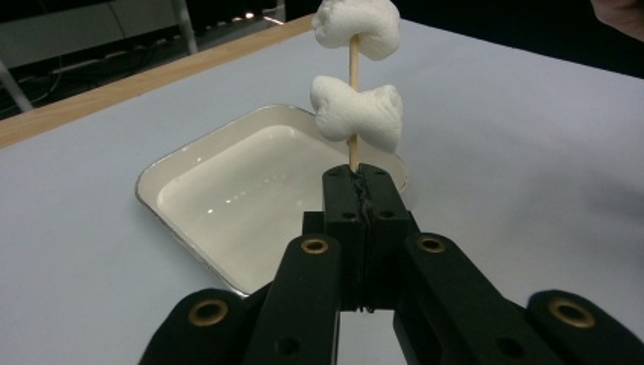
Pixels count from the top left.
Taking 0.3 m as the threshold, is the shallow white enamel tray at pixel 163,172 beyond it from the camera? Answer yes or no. No
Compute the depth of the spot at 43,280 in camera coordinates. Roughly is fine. 19 cm
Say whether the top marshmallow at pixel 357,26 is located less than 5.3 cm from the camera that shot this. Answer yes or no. No
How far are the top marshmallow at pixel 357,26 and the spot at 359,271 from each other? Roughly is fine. 9 cm
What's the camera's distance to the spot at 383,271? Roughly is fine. 8 cm
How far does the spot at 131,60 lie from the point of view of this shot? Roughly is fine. 182 cm
